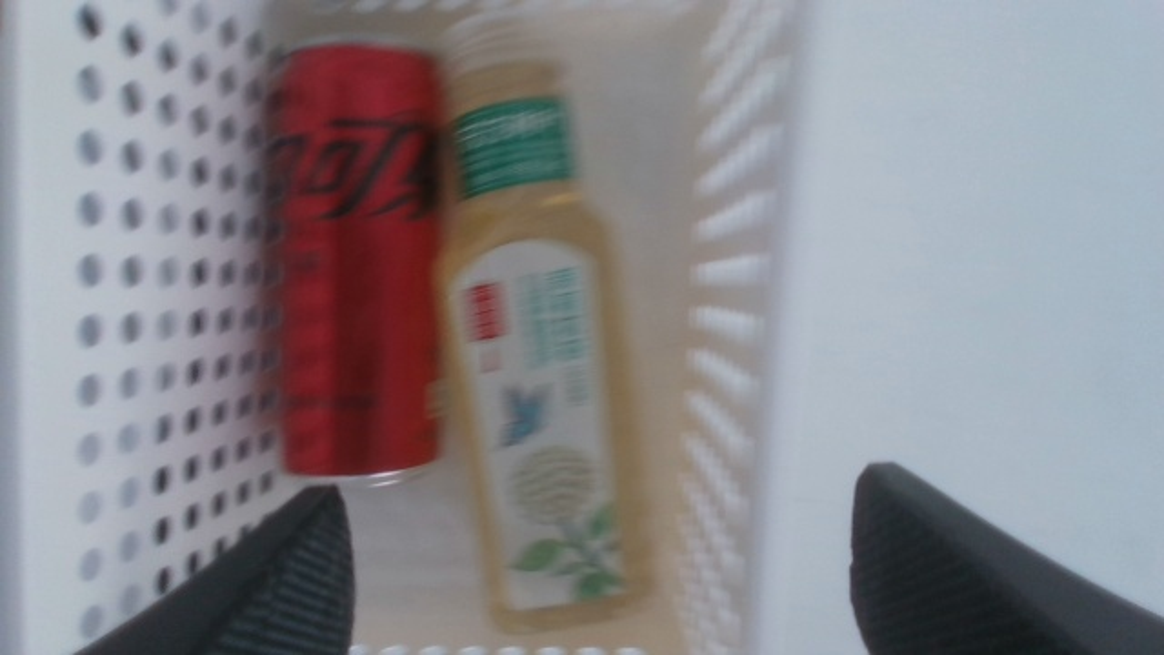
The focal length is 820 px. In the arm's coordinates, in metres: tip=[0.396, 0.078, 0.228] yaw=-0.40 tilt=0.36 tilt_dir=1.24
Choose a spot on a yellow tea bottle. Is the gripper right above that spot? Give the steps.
Yellow tea bottle: pixel (539, 381)
Going straight down, the gripper lands at: (609, 428)
Gap right in the picture ≈ -0.020 m
Gap up in the picture ≈ 0.014 m
Picture right, in the arm's axes = (cos(yaw), sin(yaw)) = (cos(-0.40), sin(-0.40)) = (0.921, -0.389)
Picture up, in the arm's axes = (-sin(yaw), cos(yaw)) = (0.389, 0.921)
Move = gap right * picture right + gap up * picture up = -0.020 * (0.921, -0.389) + 0.014 * (0.389, 0.921) = (-0.013, 0.021) m
New position = tip + move = (0.396, 0.078) + (-0.013, 0.021) = (0.383, 0.099) m
Length of the move = sqrt((-0.013)^2 + 0.021^2) = 0.025 m
Lined up (within 0.02 m)? 0.025 >= 0.02, so no
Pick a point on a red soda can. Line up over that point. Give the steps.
Red soda can: pixel (355, 273)
Going straight down, the gripper lands at: (609, 428)
Gap right in the picture ≈ -0.074 m
Gap up in the picture ≈ 0.048 m
Picture right, in the arm's axes = (cos(yaw), sin(yaw)) = (cos(-0.40), sin(-0.40)) = (0.921, -0.389)
Picture up, in the arm's axes = (-sin(yaw), cos(yaw)) = (0.389, 0.921)
Move = gap right * picture right + gap up * picture up = -0.074 * (0.921, -0.389) + 0.048 * (0.389, 0.921) = (-0.049, 0.073) m
New position = tip + move = (0.396, 0.078) + (-0.049, 0.073) = (0.347, 0.151) m
Length of the move = sqrt((-0.049)^2 + 0.073^2) = 0.088 m
Lined up already (within 0.02 m)? 0.088 >= 0.02, so no
